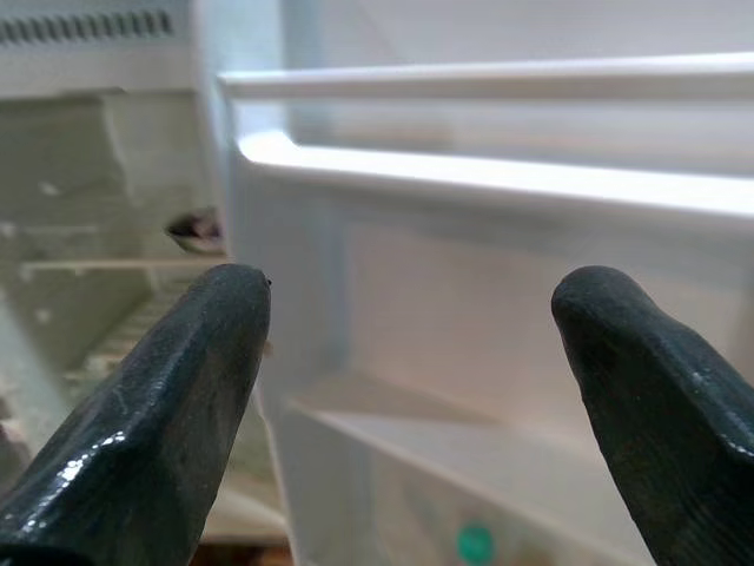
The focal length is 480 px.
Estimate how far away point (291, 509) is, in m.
0.45
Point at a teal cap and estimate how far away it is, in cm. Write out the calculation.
Location: (474, 541)
Endpoints: (456, 544), (493, 544)
Size in the image = 493 - 456 = 37 px
True size ≈ 3.2 cm
Depth = focal length · true size / size in the image = 480 · 3.2 / 37 = 41.5 cm
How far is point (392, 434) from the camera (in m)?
0.36
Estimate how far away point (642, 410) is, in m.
0.07
